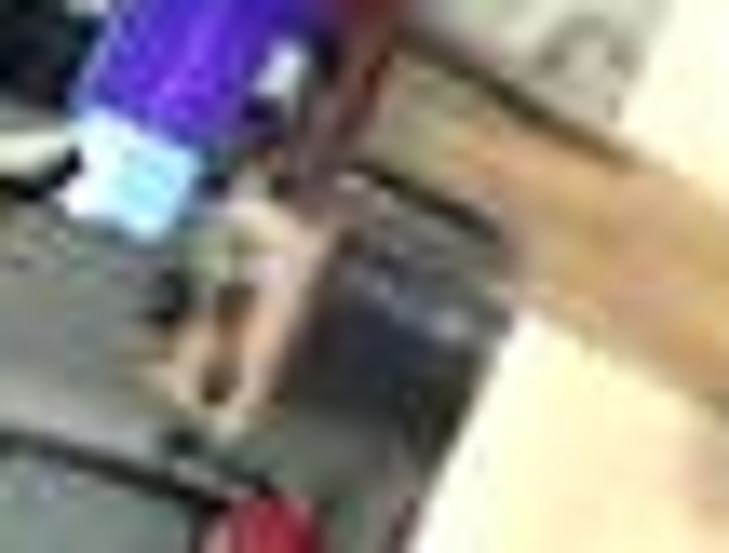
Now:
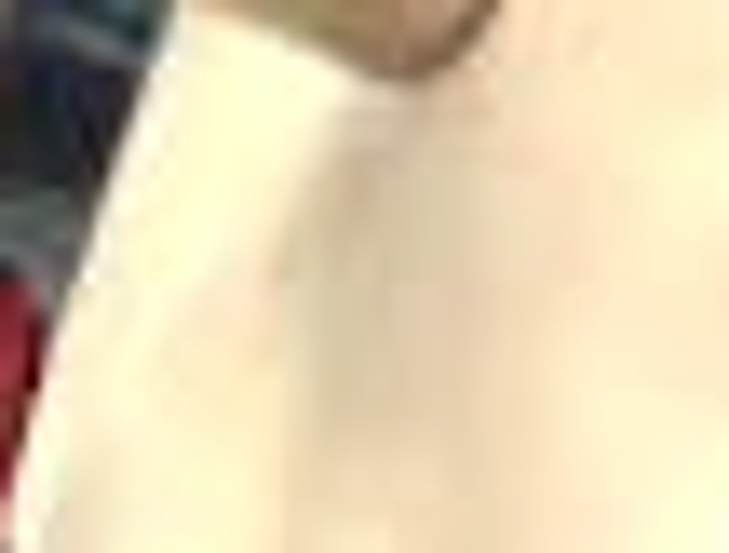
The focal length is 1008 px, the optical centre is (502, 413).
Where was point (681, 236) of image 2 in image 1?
out of view
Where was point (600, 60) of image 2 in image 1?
out of view
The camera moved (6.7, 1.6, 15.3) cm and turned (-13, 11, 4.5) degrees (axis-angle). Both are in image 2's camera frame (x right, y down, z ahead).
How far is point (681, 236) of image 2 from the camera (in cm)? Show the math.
Same point in image 1: out of view, so can't triangulate
Depth by eye ≈ 28.3 cm
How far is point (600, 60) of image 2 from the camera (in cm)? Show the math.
Same point in image 1: out of view, so can't triangulate
Depth by eye ≈ 32.2 cm
